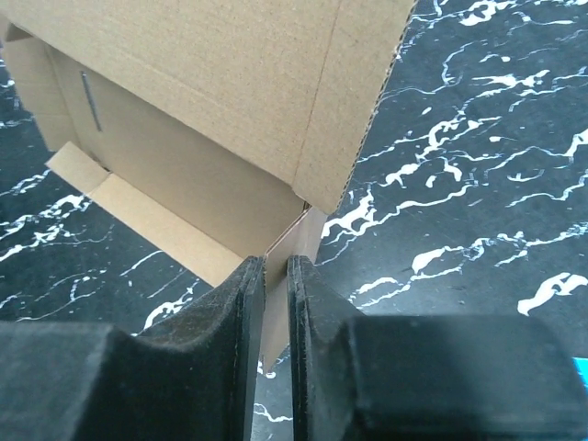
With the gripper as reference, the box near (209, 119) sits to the left.
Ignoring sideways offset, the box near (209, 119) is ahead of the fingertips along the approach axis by 50 mm.
